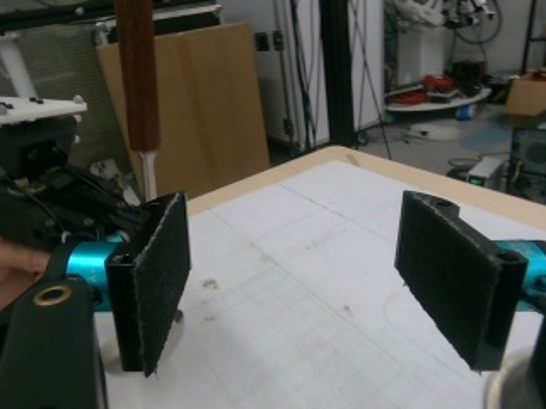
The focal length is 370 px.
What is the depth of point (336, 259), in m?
0.427
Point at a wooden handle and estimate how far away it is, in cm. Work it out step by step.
Pixel: (139, 51)
Edge pixels: (123, 76), (155, 73)
Size in the image = √((155 − 123)² + (76 − 73)²) = 32 px
True size ≈ 1.1 cm
Distance = focal length × true size / size in the image = 370 × 1.1 / 32 = 12.7 cm
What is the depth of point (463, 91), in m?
2.803
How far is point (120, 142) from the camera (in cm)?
236.1
